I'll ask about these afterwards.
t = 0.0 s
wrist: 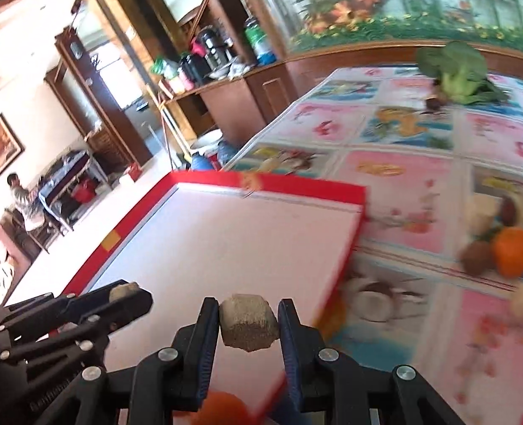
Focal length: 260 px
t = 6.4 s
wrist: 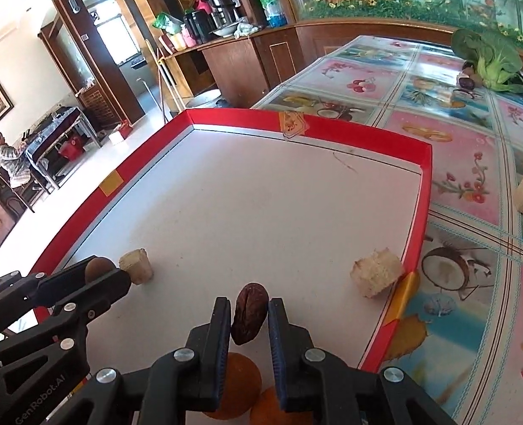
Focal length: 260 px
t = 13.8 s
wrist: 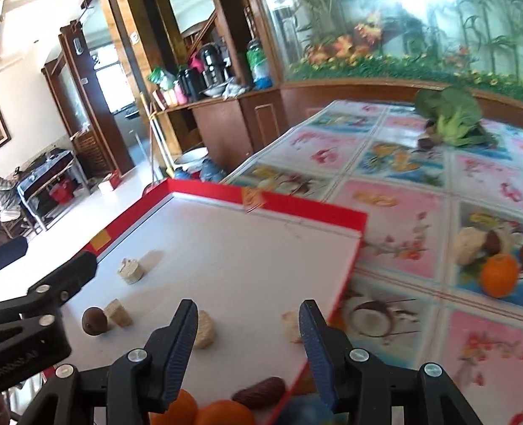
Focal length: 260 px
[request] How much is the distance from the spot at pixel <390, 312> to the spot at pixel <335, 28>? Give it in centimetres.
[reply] 131.1 cm
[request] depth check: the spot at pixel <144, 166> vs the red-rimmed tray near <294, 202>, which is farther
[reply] The spot at pixel <144, 166>
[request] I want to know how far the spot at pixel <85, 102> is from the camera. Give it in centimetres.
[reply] 254.5 cm
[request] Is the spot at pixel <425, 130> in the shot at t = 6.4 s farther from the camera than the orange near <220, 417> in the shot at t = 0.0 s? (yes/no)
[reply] Yes
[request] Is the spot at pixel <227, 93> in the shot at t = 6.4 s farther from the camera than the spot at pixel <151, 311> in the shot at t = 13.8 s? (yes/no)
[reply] Yes
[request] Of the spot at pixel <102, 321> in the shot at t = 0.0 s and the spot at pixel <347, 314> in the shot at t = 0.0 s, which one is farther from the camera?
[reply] The spot at pixel <347, 314> in the shot at t = 0.0 s
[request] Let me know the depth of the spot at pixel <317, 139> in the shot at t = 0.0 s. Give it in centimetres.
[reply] 32.1 cm
